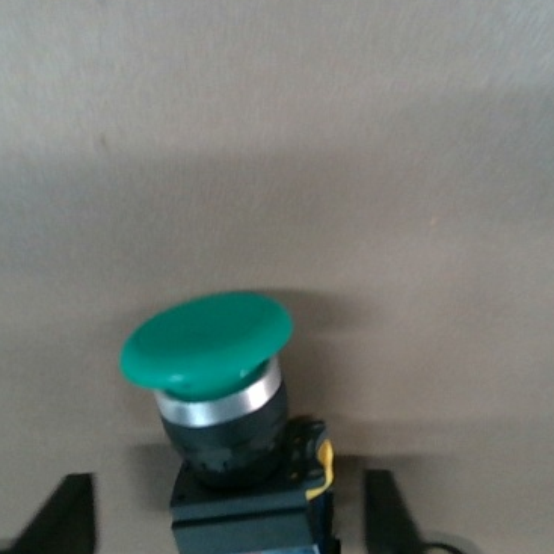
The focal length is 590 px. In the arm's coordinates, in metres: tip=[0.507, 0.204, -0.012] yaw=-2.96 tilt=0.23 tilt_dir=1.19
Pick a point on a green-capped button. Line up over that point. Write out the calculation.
Green-capped button: pixel (204, 349)
Spot straight below the gripper: (230, 494)
Offset right in the image ≈ 0.001 m
Offset up in the image ≈ 0.057 m
Image right, in the arm's axes = (cos(yaw), sin(yaw)) = (cos(-2.96), sin(-2.96)) = (-0.984, -0.181)
Image up, in the arm's axes = (-sin(yaw), cos(yaw)) = (0.181, -0.984)
Move = offset right * image right + offset up * image up = 0.001 * (-0.984, -0.181) + 0.057 * (0.181, -0.984) = (0.009, -0.056) m
New position = tip + move = (0.507, 0.204) + (0.009, -0.056) = (0.516, 0.148) m
Length of the move = sqrt(0.009^2 + (-0.056)^2) = 0.057 m
Lined up before moving (within 0.02 m)? 0.057 >= 0.02, so no
